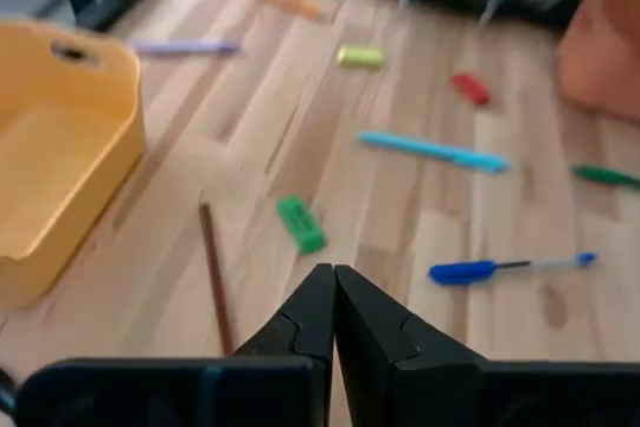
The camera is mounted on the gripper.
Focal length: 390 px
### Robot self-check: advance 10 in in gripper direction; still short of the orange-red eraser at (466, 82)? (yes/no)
yes

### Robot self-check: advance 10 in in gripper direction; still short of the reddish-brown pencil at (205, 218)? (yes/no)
no

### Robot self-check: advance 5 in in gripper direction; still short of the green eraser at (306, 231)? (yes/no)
yes

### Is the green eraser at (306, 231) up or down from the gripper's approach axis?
down

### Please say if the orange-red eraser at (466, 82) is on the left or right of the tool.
right

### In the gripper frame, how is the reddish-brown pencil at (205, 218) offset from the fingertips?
8.8 cm to the left; 4.8 cm down; 18.3 cm forward

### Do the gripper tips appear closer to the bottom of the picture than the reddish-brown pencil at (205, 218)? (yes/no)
yes

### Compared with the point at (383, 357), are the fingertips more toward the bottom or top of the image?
top

